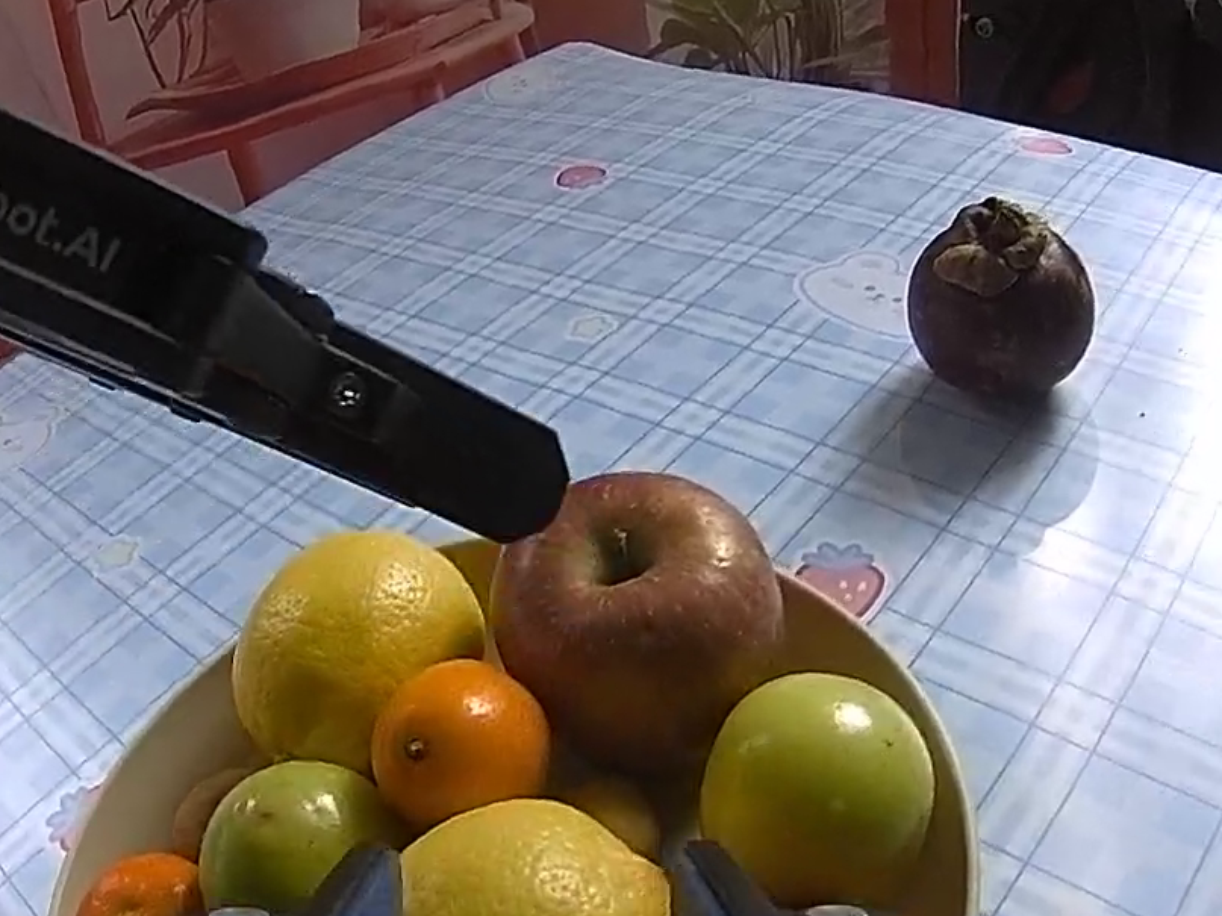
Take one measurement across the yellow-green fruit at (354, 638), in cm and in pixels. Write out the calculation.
True size ≈ 6.0 cm
Endpoints: (254, 742), (438, 553)
Apparent size = sqrt((438 - 254)^2 + (742 - 553)^2) = 264 px
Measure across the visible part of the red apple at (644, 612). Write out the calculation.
True size ≈ 5.6 cm
Endpoints: (545, 707), (744, 517)
Apparent size = sqrt((744 - 545)^2 + (707 - 517)^2) = 275 px
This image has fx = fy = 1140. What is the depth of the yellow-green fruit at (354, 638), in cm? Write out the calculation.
Depth = focal length * true size / apparent size = 1140 * 6.0 / 264 = 25.9 cm
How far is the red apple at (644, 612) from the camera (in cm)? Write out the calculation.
Depth = focal length * true size / apparent size = 1140 * 5.6 / 275 = 23.2 cm
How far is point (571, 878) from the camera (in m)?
0.172
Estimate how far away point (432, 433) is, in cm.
15.0
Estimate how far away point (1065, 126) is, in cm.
113.0
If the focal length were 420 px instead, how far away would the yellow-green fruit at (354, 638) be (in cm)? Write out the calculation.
Depth = focal length * true size / apparent size = 420 * 6.0 / 264 = 9.5 cm
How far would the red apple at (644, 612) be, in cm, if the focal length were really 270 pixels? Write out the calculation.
Depth = focal length * true size / apparent size = 270 * 5.6 / 275 = 5.5 cm
